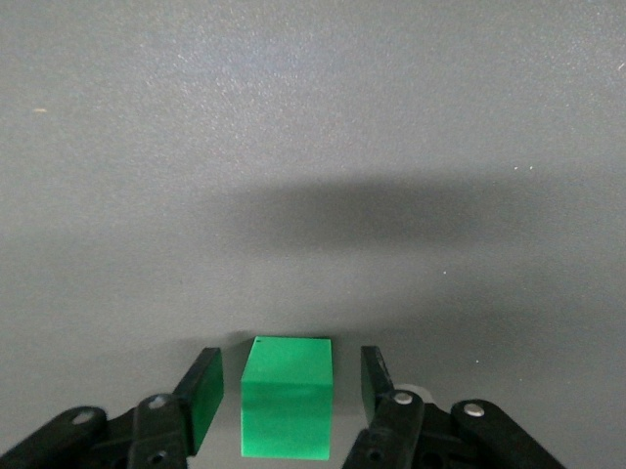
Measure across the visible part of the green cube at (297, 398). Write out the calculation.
Physical size ≈ 3.3 cm
Endpoints: (242, 396), (332, 400)
Size in the image = √((332 − 242)² + (400 − 396)²) = 90 px
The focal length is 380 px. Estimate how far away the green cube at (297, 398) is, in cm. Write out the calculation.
Distance = focal length × physical size / size in the image = 380 × 3.3 / 90 = 13.9 cm
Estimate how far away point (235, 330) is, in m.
0.17
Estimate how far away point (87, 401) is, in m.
0.18
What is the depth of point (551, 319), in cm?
16.6
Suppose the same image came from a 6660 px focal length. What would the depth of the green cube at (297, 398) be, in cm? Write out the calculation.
Distance = focal length × physical size / size in the image = 6660 × 3.3 / 90 = 244.2 cm
